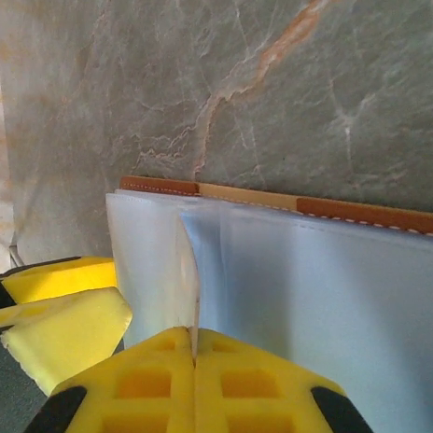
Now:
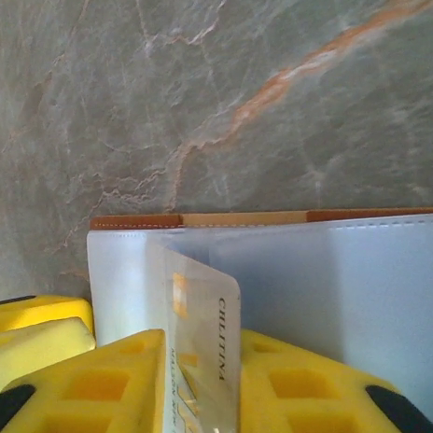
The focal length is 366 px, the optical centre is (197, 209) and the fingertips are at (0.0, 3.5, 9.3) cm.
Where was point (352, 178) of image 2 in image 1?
[386, 121]
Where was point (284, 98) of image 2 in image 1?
[313, 34]
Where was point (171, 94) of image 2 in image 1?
[200, 44]
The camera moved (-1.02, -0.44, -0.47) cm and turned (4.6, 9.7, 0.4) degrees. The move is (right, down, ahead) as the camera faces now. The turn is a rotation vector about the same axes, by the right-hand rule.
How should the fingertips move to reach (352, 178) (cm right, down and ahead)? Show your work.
Match in image 1: (386, 121)
Lens distortion: small
Corrected for the turn = (386, 121) rotated by (-4.6, -9.7, -0.4) degrees = (311, 155)
Disparity in x = 311 − 352 = -41 px
Pixels from centre = 311 − 197 = 114 px
Depth = (focal length × move right − pixels from centre × move ahead) / disparity = (366 × (-1.02) − 114 × (-0.47)) / (-41) = (-373.32 − (-53.58)) / (-41) = -319.74 / (-41) = 7.8 cm
Right of the camera = (x − centre x) × depth / focal length = (352 − 197) × 7.8 / 366 = 3.3 cm
Down from the camera = (y − centre y) × depth / focal length = (178 − 209) × 7.8 / 366 = -0.7 cm
From the fingertips = (right, down, depth) − fingertips = (3.3, -0.7, 7.8) − (0.0, 3.5, 9.3) = (3.3, -4.2, -1.5) cm
If I closed now, would that point be between the fingertips? no
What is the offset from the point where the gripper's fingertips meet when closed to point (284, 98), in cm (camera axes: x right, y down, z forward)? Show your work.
Match in image 1: (313, 34)
Lens distortion: small
Corrected for the turn = (313, 34) rotated by (-4.6, -9.7, -0.4) degrees = (244, 74)
Disparity in x = 244 − 284 = -40 px
Pixels from centre = 244 − 197 = 47 px
Depth = (focal length × move right − pixels from centre × move ahead) / disparity = (366 × (-1.02) − 47 × (-0.47)) / (-40) = (-373.32 − (-22.09)) / (-40) = -351.23 / (-40) = 8.8 cm
Right of the camera = (x − centre x) × depth / focal length = (284 − 197) × 8.8 / 366 = 2.1 cm
Down from the camera = (y − centre y) × depth / focal length = (98 − 209) × 8.8 / 366 = -2.7 cm
From the fingertips = (right, down, depth) − fingertips = (2.1, -2.7, 8.8) − (0.0, 3.5, 9.3) = (2.1, -6.2, -0.5) cm
If I closed now, would that point be between the fingertips? no
